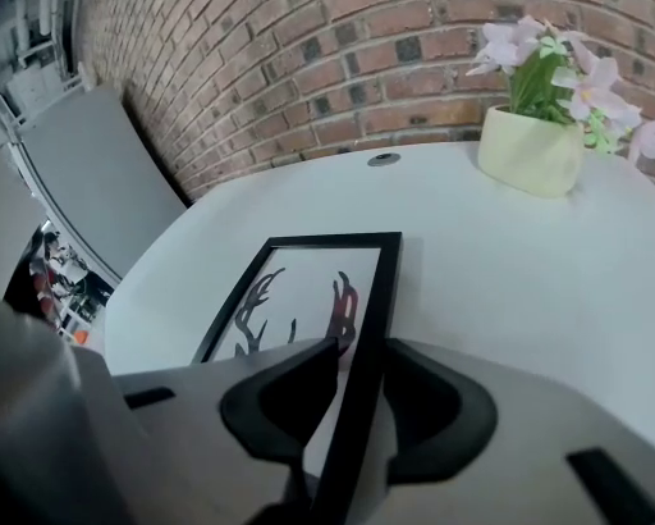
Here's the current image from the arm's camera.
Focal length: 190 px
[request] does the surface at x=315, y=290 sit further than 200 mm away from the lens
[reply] No
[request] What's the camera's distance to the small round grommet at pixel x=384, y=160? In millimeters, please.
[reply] 294
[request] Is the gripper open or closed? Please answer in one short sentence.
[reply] The gripper is partly open, with a gap between its fingers.
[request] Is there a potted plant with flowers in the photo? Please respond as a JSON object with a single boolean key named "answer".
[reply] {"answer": true}
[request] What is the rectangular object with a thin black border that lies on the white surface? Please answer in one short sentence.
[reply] It is a framed picture.
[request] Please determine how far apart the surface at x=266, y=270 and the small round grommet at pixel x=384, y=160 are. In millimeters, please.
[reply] 259
